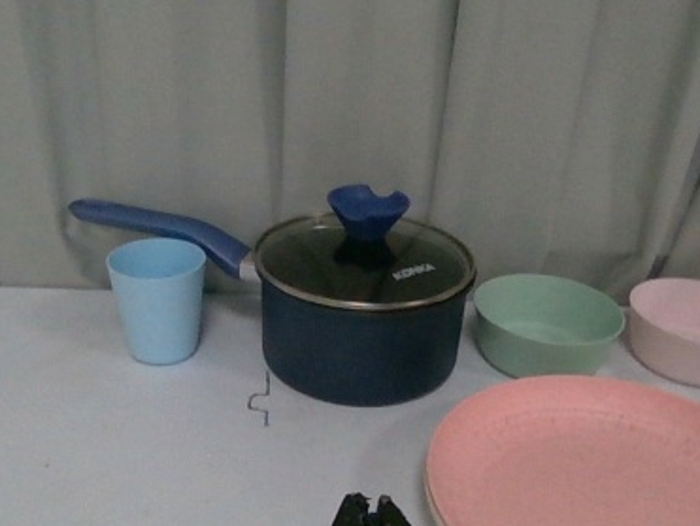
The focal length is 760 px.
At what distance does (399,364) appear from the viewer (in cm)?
54.4

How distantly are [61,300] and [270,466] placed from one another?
0.979 ft

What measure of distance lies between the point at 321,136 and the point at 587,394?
28.3cm

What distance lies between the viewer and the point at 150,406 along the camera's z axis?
53.9 cm

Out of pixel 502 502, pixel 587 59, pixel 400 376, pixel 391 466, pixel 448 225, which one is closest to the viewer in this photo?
pixel 502 502

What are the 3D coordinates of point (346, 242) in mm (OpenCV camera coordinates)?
(-4, -15, 588)

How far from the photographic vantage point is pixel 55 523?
42.8cm

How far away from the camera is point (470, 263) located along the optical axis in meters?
0.58

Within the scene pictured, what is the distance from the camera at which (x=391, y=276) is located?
0.55 meters

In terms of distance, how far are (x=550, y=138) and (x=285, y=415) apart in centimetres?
30.2

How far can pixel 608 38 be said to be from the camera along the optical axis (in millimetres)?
602

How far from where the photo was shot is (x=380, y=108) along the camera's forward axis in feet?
2.00

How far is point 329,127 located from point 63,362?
28.3cm

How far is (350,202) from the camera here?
56.4cm

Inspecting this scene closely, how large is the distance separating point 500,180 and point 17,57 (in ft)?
1.28

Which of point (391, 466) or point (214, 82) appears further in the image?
point (214, 82)

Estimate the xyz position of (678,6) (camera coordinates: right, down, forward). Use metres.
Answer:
(0.239, -0.186, 0.594)

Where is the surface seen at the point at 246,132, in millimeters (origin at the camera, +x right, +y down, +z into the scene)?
(-84, -103, 613)

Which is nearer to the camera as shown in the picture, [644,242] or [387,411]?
[387,411]

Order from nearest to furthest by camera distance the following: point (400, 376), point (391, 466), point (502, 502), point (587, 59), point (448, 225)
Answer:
1. point (502, 502)
2. point (391, 466)
3. point (400, 376)
4. point (587, 59)
5. point (448, 225)

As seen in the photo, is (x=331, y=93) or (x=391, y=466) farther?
(x=331, y=93)

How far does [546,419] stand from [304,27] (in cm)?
33.2

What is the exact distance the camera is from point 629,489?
0.48 meters
